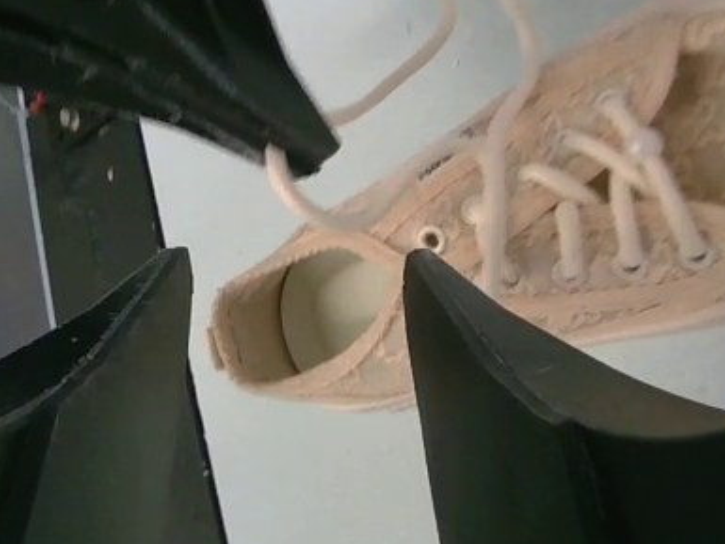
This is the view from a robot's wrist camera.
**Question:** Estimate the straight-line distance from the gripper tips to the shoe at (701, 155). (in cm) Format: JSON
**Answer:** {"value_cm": 12}

